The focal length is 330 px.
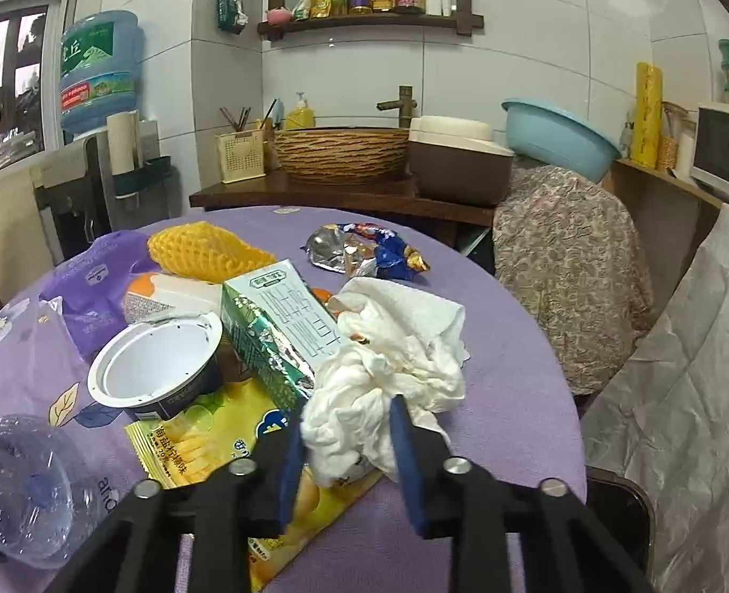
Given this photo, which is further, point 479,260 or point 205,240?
point 479,260

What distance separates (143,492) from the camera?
0.181 feet

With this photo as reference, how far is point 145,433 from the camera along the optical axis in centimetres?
12.9

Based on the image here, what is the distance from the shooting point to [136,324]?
0.605ft

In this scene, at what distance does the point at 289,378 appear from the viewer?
14.2 centimetres

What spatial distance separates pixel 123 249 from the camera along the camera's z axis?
0.270 meters

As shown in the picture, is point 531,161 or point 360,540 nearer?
point 360,540

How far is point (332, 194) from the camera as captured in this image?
0.710 m

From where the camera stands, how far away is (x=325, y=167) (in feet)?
2.402

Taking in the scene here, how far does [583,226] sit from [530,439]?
2.022ft

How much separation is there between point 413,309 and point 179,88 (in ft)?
3.160

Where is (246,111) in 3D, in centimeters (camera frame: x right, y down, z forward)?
(-35.3, -58.0, 84.1)

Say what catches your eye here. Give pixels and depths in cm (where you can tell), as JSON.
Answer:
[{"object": "basket", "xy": [345, 152], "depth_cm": 70.3}, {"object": "foil wrapper", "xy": [366, 253], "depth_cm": 30.1}, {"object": "crumpled white tissue", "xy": [392, 359]}, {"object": "green carton", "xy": [276, 327], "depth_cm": 15.0}, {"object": "dark bin", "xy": [615, 513]}, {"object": "yellow snack bag", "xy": [223, 444], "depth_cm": 14.5}]

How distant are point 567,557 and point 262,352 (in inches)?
5.72

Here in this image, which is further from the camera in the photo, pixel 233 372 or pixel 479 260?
pixel 479 260

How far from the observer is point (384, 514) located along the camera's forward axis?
143 mm

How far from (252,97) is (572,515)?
4.194ft

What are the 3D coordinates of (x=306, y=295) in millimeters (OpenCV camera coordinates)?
(-30, 0, 169)
